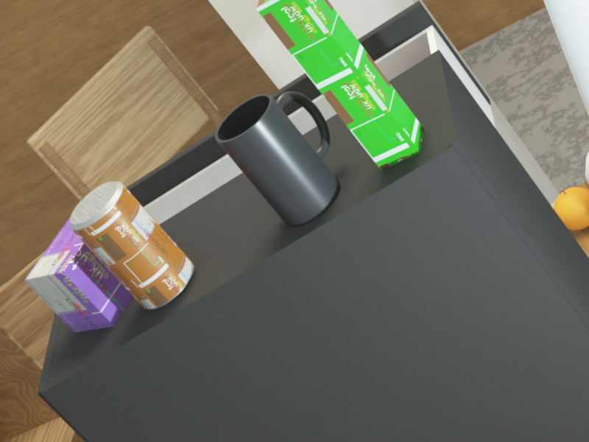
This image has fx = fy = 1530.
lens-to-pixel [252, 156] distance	1.42 metres.
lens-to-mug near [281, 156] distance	1.42 metres.
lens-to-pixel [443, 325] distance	1.50 metres.
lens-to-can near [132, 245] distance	1.47 metres.
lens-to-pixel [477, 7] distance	4.56 metres.
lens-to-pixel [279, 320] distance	1.49 metres.
